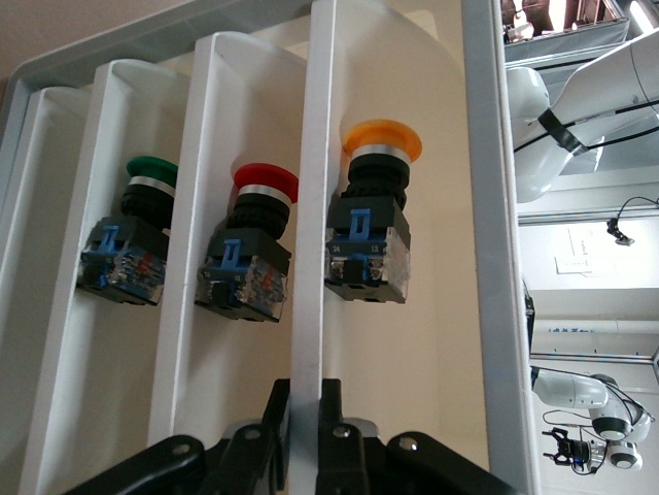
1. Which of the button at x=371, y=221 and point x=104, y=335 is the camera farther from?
point x=104, y=335
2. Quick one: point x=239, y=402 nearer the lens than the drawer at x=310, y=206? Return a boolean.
False
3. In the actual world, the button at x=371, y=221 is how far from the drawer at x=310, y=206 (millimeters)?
26
